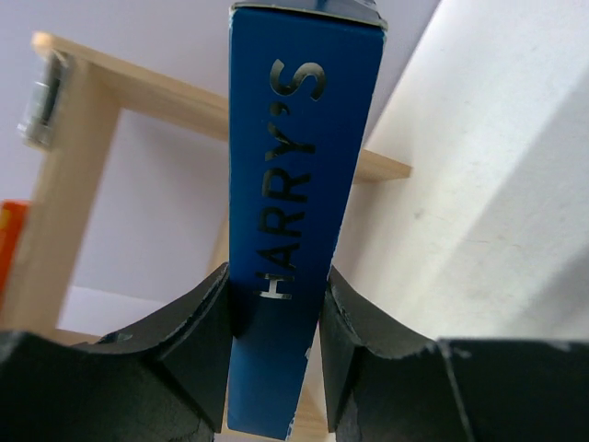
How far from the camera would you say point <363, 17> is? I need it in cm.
7.3 cm.

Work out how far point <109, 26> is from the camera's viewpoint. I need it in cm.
53.6 cm.

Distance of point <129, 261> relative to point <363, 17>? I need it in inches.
31.7 in.

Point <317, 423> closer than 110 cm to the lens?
Yes.

